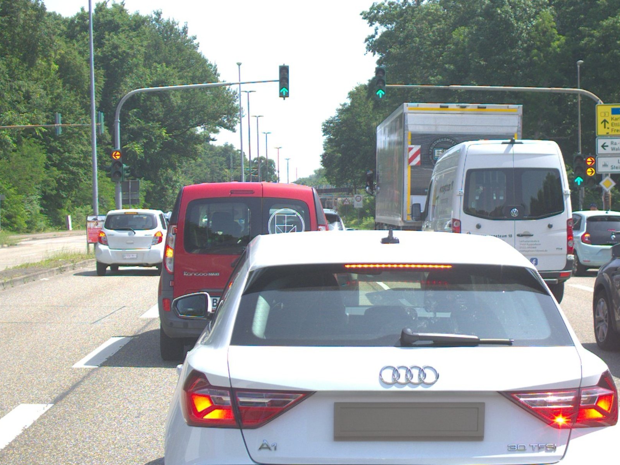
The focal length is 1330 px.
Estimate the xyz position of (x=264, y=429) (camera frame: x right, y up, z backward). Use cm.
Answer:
(-16, -68, -458)

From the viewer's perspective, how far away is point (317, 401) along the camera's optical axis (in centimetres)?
447

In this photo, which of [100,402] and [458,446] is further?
[100,402]

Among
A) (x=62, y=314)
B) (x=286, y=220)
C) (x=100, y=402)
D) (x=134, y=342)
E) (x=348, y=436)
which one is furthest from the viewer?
(x=62, y=314)

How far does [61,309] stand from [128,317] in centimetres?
163

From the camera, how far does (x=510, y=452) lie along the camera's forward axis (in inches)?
175

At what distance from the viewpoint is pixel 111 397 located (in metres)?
10.8

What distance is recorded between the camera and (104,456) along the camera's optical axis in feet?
26.8

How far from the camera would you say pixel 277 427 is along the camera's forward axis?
4.49 metres

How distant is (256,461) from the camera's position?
449 centimetres

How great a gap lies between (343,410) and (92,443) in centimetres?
449

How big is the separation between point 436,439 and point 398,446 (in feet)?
0.53

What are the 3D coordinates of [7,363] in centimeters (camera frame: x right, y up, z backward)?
(-293, -126, -1286)

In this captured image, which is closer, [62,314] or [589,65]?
[62,314]

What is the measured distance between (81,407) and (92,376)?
1.76m

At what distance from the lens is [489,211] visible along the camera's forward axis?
24.1 meters

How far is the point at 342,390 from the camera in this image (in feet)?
14.6

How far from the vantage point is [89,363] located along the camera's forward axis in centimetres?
1300

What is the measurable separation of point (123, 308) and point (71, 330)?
3.49 m

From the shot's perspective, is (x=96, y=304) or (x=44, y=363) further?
(x=96, y=304)

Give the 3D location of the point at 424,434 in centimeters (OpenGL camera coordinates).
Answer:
(39, -68, -449)

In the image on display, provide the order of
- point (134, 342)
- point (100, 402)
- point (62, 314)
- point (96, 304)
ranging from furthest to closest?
point (96, 304) → point (62, 314) → point (134, 342) → point (100, 402)

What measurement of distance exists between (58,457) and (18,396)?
2.68 m
